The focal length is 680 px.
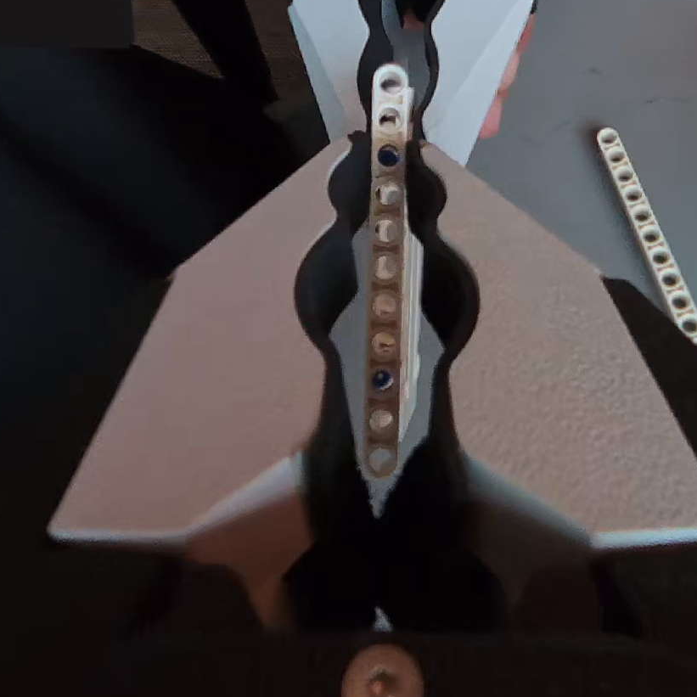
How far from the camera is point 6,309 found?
0.251 metres

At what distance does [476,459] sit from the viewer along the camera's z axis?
73 millimetres

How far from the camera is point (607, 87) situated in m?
0.242

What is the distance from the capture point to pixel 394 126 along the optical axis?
14.2cm

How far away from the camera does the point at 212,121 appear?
326mm

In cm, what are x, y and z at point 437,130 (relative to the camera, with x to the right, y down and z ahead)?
(2.2, -5.5, 15.9)

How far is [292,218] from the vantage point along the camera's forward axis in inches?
4.23

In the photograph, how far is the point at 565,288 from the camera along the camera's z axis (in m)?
0.092

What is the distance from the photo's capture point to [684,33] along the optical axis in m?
0.233

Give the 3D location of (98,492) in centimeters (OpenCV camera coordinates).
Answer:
(-2.4, 1.3, 7.3)

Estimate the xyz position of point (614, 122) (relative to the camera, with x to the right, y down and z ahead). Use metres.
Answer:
(0.100, -0.086, 0.238)

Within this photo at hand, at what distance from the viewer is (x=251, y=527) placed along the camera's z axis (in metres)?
0.072
